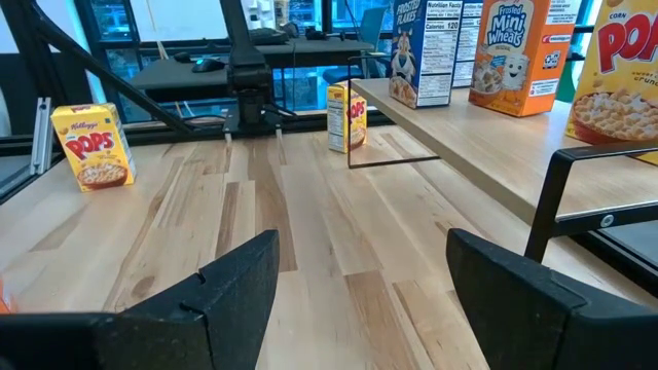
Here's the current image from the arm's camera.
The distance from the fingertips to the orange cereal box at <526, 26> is 29 cm.
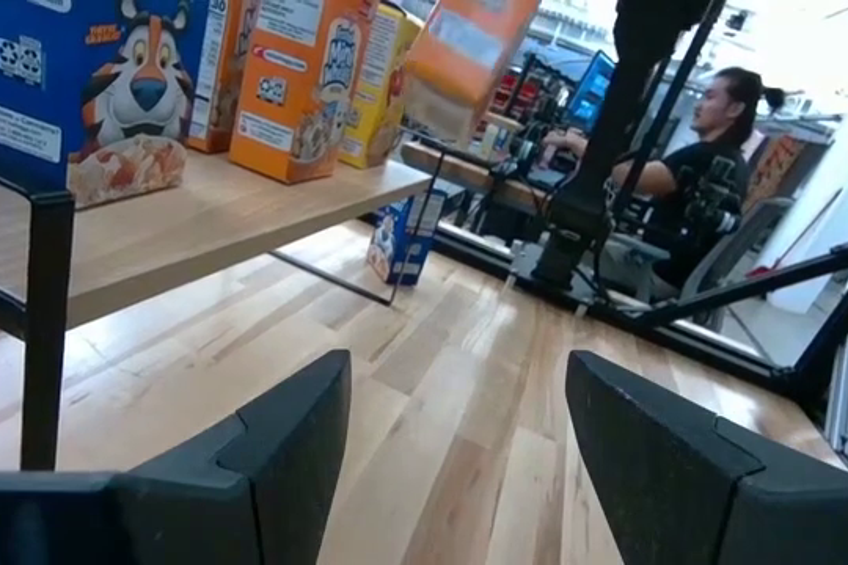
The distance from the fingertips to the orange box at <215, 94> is 27 cm.
